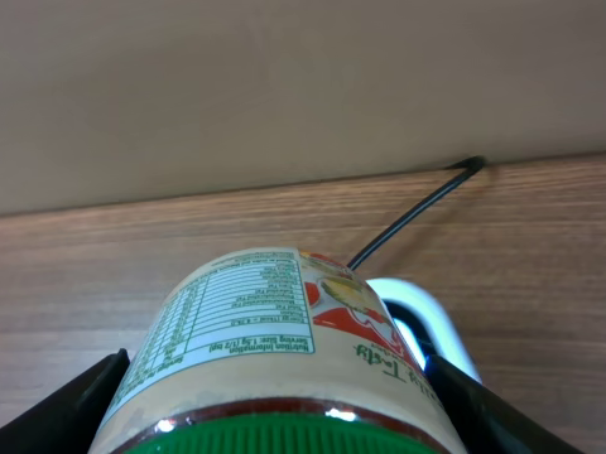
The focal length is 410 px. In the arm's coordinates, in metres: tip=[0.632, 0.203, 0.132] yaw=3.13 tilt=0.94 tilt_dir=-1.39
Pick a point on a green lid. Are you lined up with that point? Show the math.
Green lid: at (268, 433)
Where the gripper would land, going straight down: (275, 376)
Error right in the image ≈ 0.009 m
Error up in the image ≈ -0.012 m
Image right, in the arm's axes = (cos(yaw), sin(yaw)) = (cos(3.13), sin(3.13)) = (-1.000, 0.012)
Image up, in the arm's axes = (-sin(yaw), cos(yaw)) = (-0.012, -1.000)
Move = error right × image right + error up × image up = 0.009 × (-1.000, 0.012) + (-0.012) × (-0.012, -1.000) = (-0.009, 0.012) m
Target = tip + move = (0.632, 0.203) + (-0.009, 0.012) = (0.623, 0.215) m
Length of the move = √((-0.009)² + 0.012²) = 0.015 m
Lined up (within 0.02 m)? 0.015 < 0.02, so yes
